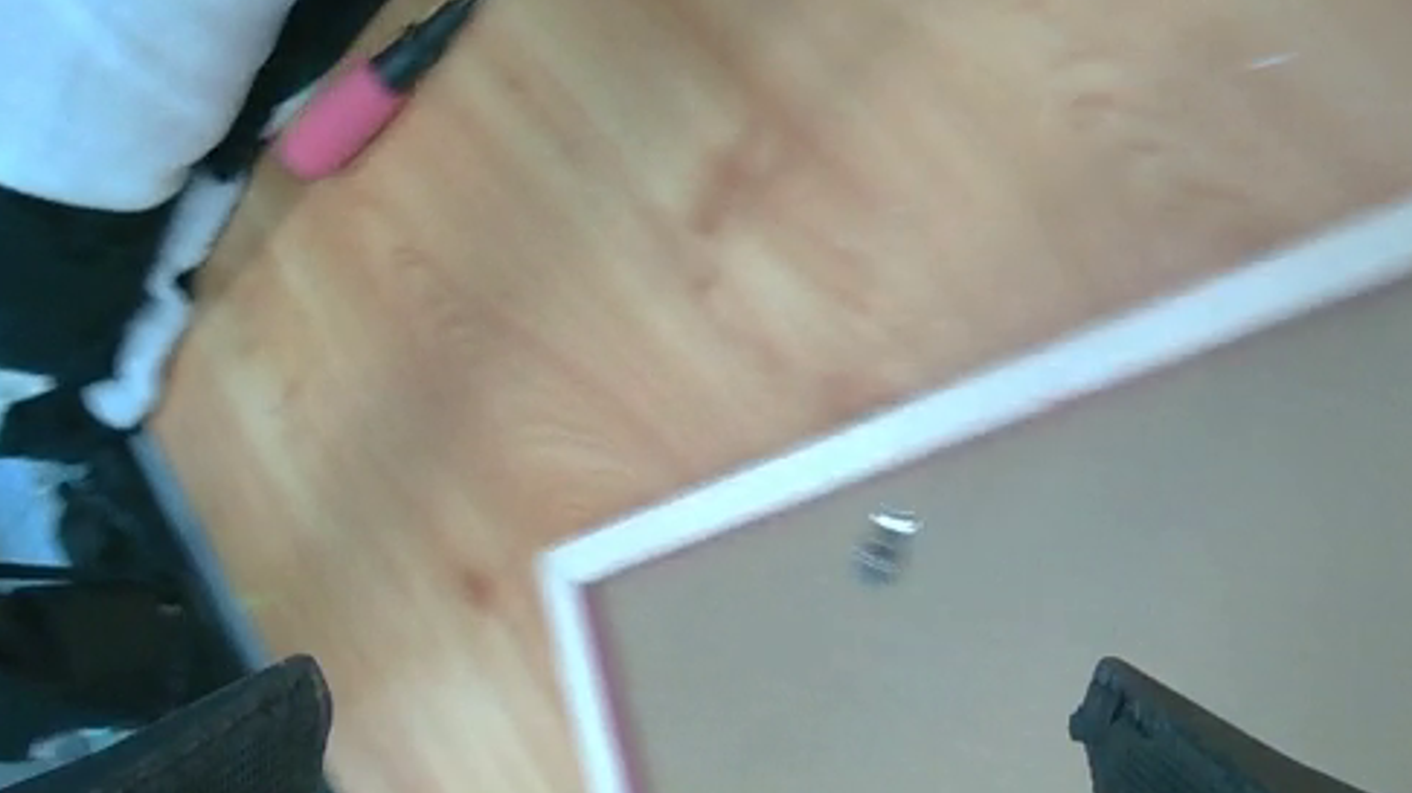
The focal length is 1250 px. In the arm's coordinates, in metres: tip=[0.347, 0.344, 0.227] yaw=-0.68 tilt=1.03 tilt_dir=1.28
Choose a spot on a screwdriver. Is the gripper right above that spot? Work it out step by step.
Screwdriver: at (350, 114)
Where the gripper would land: (1150, 633)
Error right in the image: about -0.284 m
Error up in the image: about 0.187 m
Image right, in the arm's axes = (cos(yaw), sin(yaw)) = (cos(-0.68), sin(-0.68)) = (0.778, -0.629)
Image up, in the arm's axes = (-sin(yaw), cos(yaw)) = (0.629, 0.778)
Move = error right * image right + error up * image up = -0.284 * (0.778, -0.629) + 0.187 * (0.629, 0.778) = (-0.103, 0.324) m
Goal = tip + move = (0.347, 0.344) + (-0.103, 0.324) = (0.244, 0.668) m
Distance to move = sqrt((-0.103)^2 + 0.324^2) = 0.340 m
Lined up (within 0.02 m)? 0.340 >= 0.02, so no
